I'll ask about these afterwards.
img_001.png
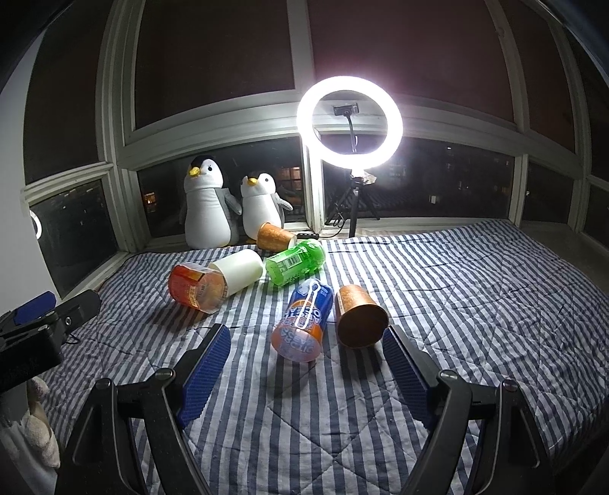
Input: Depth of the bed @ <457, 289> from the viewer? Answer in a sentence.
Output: From where the picture was taken, the bed @ <457, 289> is about 400 millimetres away.
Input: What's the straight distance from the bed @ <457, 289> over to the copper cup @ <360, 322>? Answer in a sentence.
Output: The estimated distance from the copper cup @ <360, 322> to the bed @ <457, 289> is 250 millimetres.
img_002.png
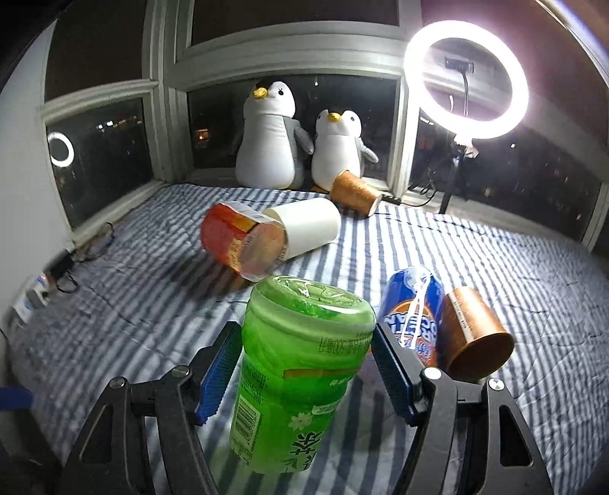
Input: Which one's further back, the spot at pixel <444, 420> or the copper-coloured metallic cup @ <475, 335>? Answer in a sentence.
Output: Between the spot at pixel <444, 420> and the copper-coloured metallic cup @ <475, 335>, the object deeper in the scene is the copper-coloured metallic cup @ <475, 335>.
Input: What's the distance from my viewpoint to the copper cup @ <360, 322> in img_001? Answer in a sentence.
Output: The camera sees the copper cup @ <360, 322> in img_001 at a depth of 307 millimetres.
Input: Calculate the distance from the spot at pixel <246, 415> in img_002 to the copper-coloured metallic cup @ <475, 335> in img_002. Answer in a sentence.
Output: distance from the spot at pixel <246, 415> in img_002 to the copper-coloured metallic cup @ <475, 335> in img_002 is roughly 184 millimetres
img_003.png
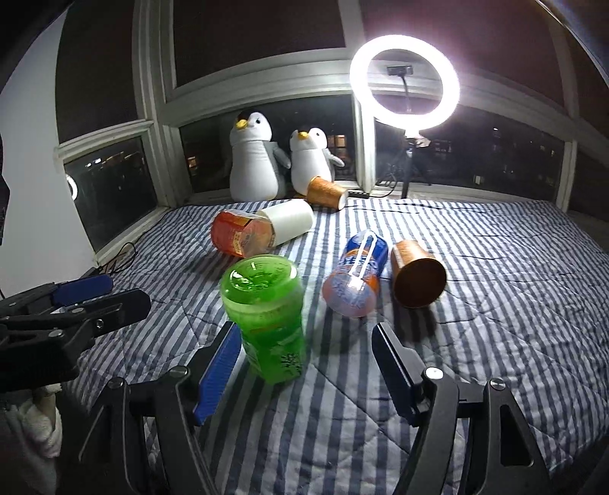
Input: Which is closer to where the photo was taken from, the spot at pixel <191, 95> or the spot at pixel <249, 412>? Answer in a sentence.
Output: Of the spot at pixel <191, 95> and the spot at pixel <249, 412>, the shallower in depth is the spot at pixel <249, 412>.
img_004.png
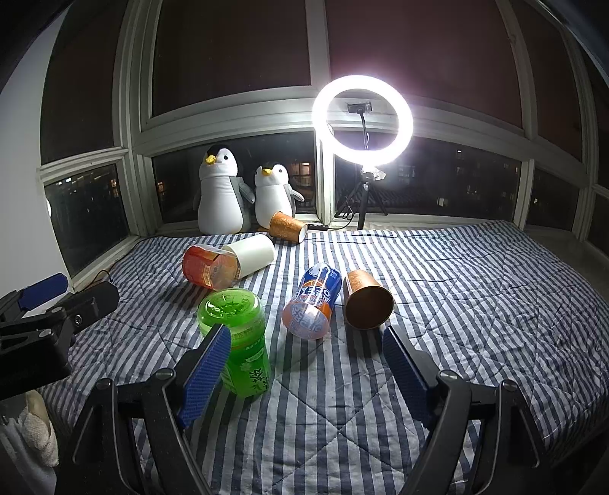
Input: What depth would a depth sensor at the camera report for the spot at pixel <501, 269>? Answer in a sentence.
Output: Along the camera's viewing axis, the spot at pixel <501, 269> is 441 millimetres out.
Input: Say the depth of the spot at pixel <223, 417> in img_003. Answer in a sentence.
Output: The spot at pixel <223, 417> in img_003 is at a depth of 186 millimetres.
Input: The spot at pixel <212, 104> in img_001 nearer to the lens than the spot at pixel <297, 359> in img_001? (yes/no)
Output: No.
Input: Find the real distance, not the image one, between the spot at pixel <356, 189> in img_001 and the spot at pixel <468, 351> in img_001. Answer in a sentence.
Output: As the crow flies, the spot at pixel <356, 189> in img_001 to the spot at pixel <468, 351> in img_001 is 519 millimetres.
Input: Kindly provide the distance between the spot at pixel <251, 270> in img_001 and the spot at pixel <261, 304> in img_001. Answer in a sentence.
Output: The spot at pixel <251, 270> in img_001 and the spot at pixel <261, 304> in img_001 are 76 millimetres apart.
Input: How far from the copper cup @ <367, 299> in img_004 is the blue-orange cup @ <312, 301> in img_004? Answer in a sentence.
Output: A straight line from the blue-orange cup @ <312, 301> in img_004 to the copper cup @ <367, 299> in img_004 would be 82 millimetres long.
